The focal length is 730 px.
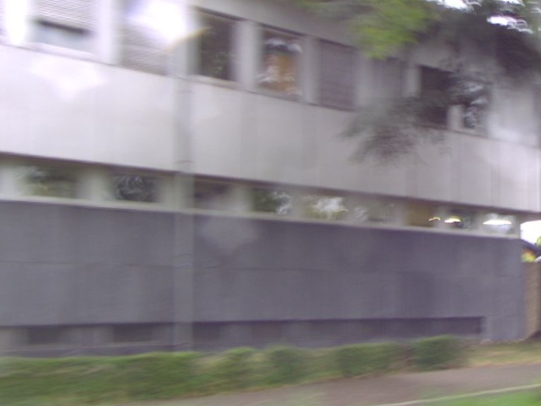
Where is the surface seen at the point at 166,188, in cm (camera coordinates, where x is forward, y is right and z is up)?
(1632, -210, 27)

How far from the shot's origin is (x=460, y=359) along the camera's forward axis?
42.7 feet

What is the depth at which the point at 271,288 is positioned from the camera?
17083 mm

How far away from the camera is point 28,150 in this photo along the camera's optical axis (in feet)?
48.2

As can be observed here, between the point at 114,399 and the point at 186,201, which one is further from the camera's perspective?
the point at 186,201

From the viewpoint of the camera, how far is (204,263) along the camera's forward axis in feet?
53.8

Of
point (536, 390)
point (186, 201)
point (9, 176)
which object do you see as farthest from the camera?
point (186, 201)

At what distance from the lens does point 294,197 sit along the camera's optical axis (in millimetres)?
17630

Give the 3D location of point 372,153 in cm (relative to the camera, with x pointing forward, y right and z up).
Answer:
(1520, 212, 100)

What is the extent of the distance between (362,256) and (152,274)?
5.21m

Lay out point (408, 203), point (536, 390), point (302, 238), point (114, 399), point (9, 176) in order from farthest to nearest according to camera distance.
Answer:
point (408, 203)
point (302, 238)
point (9, 176)
point (114, 399)
point (536, 390)

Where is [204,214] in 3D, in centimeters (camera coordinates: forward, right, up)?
(1658, -137, -25)

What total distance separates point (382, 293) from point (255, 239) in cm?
374

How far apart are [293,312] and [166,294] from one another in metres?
3.01

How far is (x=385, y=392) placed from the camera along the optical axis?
33.7ft

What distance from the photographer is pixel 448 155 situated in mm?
19135

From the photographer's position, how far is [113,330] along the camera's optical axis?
16.1 meters

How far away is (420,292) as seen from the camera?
62.1 ft

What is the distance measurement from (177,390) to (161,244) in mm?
5694

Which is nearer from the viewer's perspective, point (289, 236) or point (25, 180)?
point (25, 180)

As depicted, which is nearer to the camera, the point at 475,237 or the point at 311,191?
the point at 311,191

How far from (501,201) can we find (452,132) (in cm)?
248

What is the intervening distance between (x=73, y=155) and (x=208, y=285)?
373 centimetres
